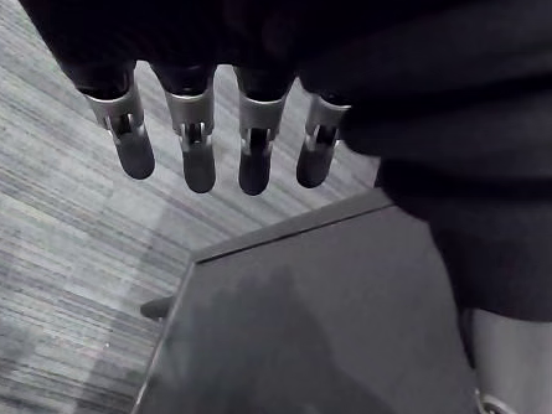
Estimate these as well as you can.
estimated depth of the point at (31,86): 58.6 centimeters
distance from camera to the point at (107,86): 11.2 centimeters
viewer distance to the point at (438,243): 6.3 centimeters
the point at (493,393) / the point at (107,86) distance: 12.4 centimeters
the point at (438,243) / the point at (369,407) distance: 10.3 centimeters
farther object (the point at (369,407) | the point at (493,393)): the point at (369,407)
